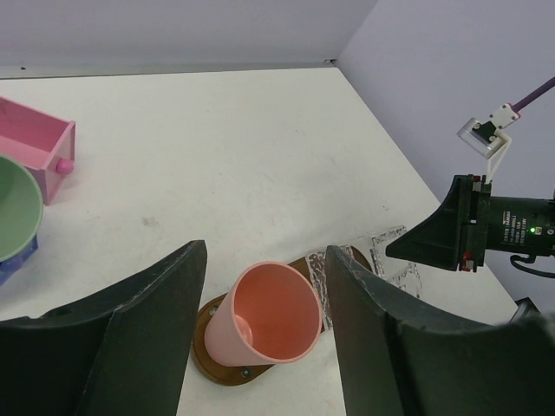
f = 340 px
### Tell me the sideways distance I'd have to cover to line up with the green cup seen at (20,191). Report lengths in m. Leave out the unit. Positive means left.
0.215

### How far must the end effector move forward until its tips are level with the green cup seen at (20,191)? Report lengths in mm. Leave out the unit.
111

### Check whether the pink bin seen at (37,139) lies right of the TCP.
No

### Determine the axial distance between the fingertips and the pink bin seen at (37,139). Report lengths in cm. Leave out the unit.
24.0

